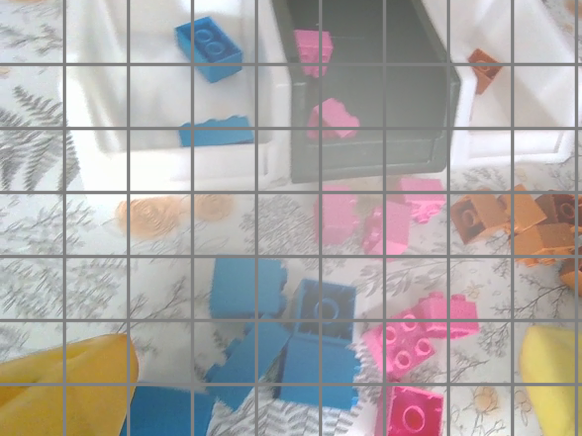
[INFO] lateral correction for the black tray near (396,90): Right.
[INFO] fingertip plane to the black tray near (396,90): 27.1 centimeters.
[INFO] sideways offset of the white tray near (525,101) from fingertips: Right by 18.5 centimeters.
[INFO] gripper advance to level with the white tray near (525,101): 28.9 centimeters.
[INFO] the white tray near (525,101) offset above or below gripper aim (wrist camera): Up by 0.8 centimeters.
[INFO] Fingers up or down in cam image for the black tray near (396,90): Up.
